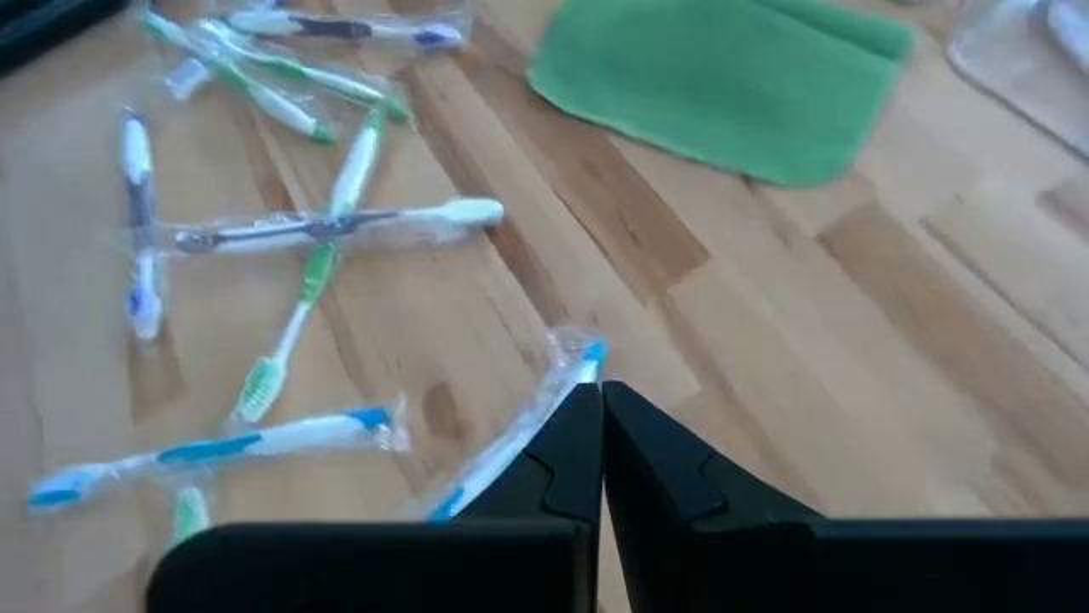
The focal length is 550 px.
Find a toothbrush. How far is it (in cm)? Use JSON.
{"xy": [77, 482], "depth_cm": 27.5}
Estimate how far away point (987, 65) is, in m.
0.29
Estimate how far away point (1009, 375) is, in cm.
22.8
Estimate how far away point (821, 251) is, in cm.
26.3
